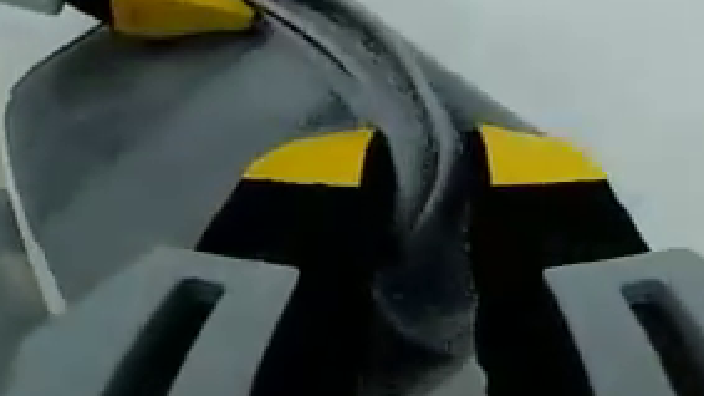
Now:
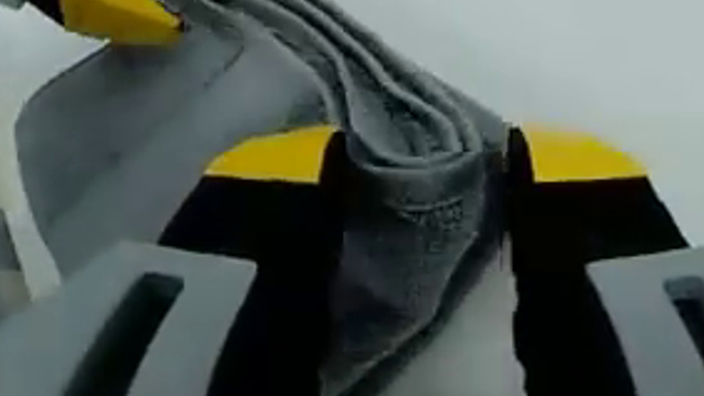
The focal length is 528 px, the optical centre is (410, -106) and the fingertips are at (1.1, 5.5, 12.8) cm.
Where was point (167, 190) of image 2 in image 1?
[177, 190]
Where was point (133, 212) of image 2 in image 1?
[137, 212]
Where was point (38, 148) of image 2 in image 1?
[27, 139]
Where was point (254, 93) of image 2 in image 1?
[269, 87]
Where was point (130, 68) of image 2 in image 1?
[127, 56]
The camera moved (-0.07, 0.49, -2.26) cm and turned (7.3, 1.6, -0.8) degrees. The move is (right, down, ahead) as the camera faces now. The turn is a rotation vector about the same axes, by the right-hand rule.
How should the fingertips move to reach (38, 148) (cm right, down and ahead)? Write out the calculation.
Same point in image 1: (27, 139)
Lens distortion: too large to triangulate
Depth by eye ≈ 16.9 cm
Right of the camera ≈ -16.4 cm
Down from the camera ≈ 11.2 cm
Offset = (right, down, depth) − fingertips = (-16.4, 11.2, 16.9) − (1.1, 5.5, 12.8) = (-17.5, 5.7, 4.1) cm
Between the fingers? no
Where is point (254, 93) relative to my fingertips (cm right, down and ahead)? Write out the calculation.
Same point in image 1: (269, 87)
Lens distortion: too large to triangulate
Depth by eye ≈ 16.3 cm
Right of the camera ≈ -5.2 cm
Down from the camera ≈ 6.7 cm
Offset = (right, down, depth) − fingertips = (-5.2, 6.7, 16.3) − (1.1, 5.5, 12.8) = (-6.3, 1.2, 3.5) cm
Between the fingers? no
